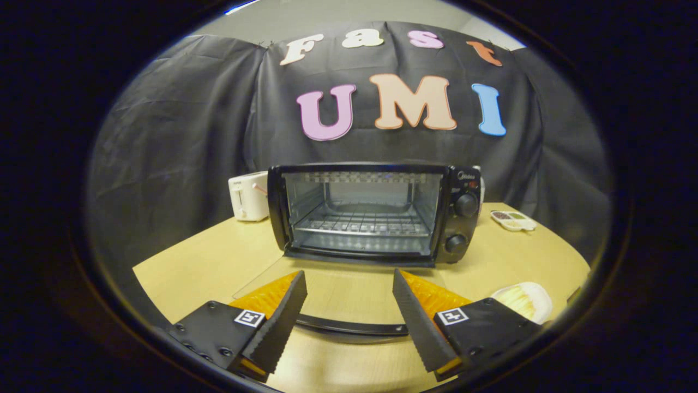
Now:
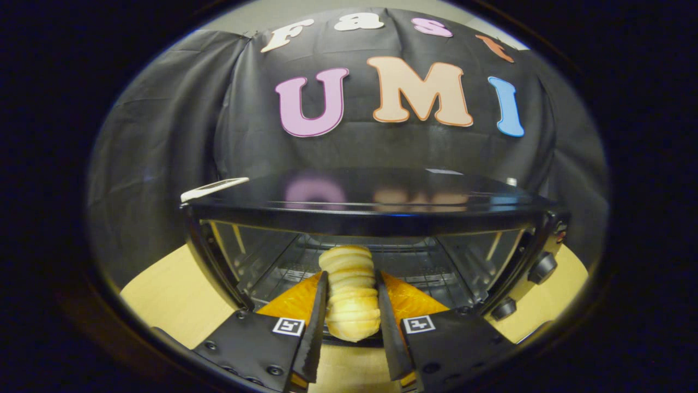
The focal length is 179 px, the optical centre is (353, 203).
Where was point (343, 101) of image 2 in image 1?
[352, 112]
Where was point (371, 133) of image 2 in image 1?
[374, 137]
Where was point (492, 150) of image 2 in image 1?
[474, 148]
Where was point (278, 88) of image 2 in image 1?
[299, 99]
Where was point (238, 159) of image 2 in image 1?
[265, 157]
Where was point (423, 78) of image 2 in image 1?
[414, 91]
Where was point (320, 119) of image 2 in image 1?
[334, 127]
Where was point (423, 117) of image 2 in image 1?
[414, 123]
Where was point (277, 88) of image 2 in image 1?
[298, 100]
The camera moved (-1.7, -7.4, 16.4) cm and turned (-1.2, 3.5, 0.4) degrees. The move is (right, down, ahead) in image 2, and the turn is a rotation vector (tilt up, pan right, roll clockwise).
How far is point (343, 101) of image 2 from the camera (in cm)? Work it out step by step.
Same point in image 1: (352, 112)
Lens distortion: too large to triangulate
Depth ~ 50.9 cm
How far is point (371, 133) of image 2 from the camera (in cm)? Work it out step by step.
Same point in image 1: (374, 137)
Lens distortion: too large to triangulate
Depth ~ 53.6 cm
